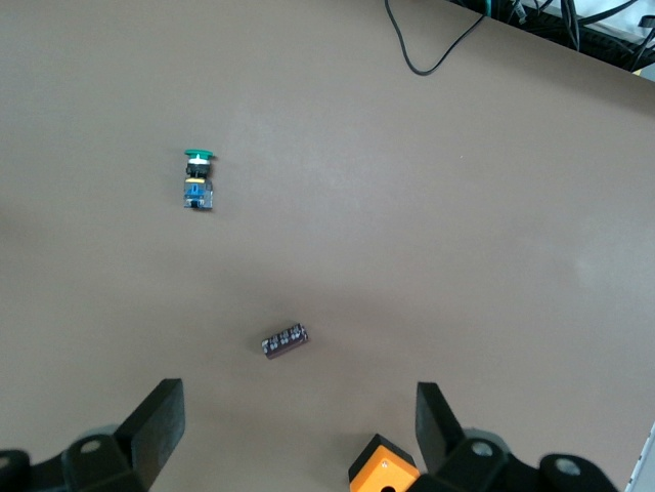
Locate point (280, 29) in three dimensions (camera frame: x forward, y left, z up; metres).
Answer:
(0.547, 0.068, 0.303)

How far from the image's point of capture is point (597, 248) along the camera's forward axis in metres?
0.592

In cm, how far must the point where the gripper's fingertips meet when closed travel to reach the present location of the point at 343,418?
47.9

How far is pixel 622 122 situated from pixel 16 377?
964 mm

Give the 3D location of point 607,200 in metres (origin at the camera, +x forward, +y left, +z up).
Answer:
(0.586, -0.415, 0.071)

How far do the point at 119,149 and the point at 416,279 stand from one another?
0.462 metres

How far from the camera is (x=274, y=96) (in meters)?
0.554

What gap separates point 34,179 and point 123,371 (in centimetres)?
30.0

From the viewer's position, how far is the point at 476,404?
1.985ft

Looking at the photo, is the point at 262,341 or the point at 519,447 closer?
the point at 262,341

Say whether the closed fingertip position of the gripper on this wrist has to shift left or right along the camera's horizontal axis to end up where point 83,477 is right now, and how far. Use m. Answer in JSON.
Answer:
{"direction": "left", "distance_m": 0.049}

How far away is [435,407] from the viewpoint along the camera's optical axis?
127 mm

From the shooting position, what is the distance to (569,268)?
59.3 centimetres

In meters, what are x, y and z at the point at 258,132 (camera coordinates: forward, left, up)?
(0.557, 0.101, 0.162)

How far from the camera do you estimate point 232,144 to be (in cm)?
55.7

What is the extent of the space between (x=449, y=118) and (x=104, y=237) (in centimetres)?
52.1

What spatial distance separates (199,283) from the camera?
0.571 m

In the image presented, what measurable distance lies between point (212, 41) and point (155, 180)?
20.9cm

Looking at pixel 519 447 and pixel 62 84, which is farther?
pixel 519 447

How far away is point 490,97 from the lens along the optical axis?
56.7cm

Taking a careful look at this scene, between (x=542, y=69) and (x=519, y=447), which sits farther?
(x=519, y=447)

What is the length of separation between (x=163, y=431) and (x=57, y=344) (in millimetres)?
562

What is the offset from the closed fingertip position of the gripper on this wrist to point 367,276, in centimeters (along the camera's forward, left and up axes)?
(41.7, -6.6, 1.8)

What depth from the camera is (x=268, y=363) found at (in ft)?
1.922

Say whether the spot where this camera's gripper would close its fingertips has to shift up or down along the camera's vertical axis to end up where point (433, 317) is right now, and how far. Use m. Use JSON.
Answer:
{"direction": "down", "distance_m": 0.044}
